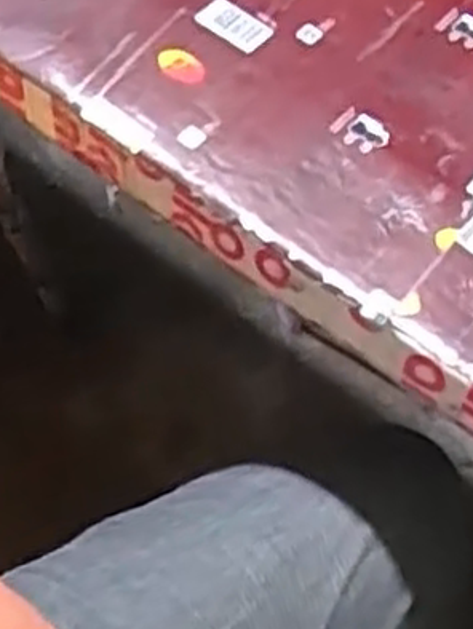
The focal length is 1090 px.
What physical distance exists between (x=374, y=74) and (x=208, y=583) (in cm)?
27.1

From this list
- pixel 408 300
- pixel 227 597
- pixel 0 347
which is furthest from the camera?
pixel 0 347

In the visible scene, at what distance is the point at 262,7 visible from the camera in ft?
1.931

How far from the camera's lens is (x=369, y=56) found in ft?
1.877

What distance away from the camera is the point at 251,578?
21.40 inches

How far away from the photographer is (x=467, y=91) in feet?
1.820

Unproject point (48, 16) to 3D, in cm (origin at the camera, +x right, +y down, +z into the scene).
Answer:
(-10.0, -15.9, 58.2)

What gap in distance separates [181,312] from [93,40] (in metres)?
0.717

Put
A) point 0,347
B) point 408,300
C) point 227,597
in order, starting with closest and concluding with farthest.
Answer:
point 408,300, point 227,597, point 0,347

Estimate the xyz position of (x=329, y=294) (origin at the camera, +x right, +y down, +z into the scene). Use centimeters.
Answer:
(4.3, -0.9, 49.9)

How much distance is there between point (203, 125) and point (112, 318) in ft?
2.465

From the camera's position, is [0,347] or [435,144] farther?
[0,347]

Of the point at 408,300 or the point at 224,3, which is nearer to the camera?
the point at 408,300

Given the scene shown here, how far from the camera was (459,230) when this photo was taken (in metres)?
0.508

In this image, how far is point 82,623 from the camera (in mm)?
537

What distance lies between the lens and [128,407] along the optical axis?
1312mm

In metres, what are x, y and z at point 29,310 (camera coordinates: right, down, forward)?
(-0.234, -0.006, 1.265)

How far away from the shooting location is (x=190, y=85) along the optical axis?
0.554 metres

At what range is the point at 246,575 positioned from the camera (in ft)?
1.785

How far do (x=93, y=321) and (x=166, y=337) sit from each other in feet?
0.282

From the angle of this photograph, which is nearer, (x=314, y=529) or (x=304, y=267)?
(x=304, y=267)

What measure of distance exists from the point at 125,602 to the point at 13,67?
273mm

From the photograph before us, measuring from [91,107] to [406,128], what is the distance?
0.160m
